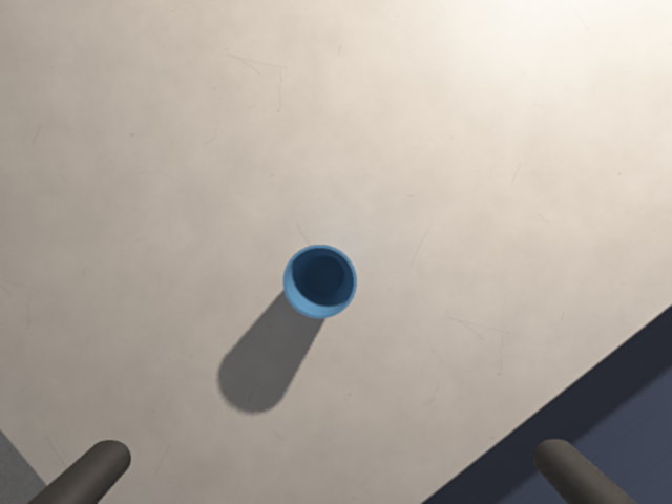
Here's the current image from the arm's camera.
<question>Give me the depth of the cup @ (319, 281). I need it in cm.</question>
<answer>47.9 centimeters</answer>
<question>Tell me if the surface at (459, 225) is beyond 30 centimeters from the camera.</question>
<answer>yes</answer>
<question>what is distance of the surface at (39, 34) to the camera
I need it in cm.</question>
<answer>48.7 centimeters</answer>
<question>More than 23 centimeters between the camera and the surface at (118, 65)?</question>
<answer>yes</answer>
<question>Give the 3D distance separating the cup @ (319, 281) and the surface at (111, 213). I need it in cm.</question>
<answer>25.3 centimeters</answer>
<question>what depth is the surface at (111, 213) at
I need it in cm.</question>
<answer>49.0 centimeters</answer>
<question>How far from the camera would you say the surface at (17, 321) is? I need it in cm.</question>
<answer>49.8 centimeters</answer>
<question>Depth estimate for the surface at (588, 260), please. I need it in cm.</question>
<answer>47.1 centimeters</answer>
